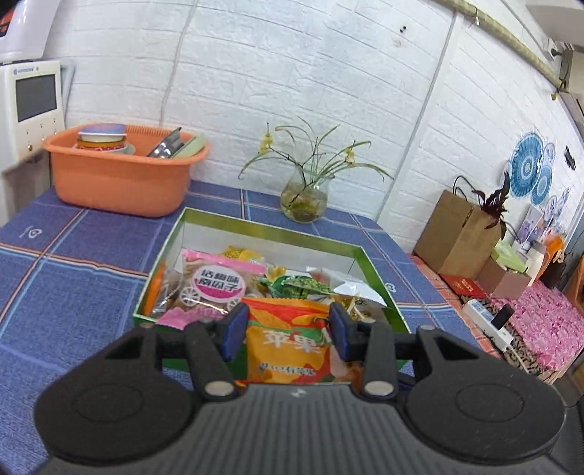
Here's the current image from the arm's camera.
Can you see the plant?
yes
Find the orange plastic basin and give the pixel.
x=120, y=175
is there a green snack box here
yes
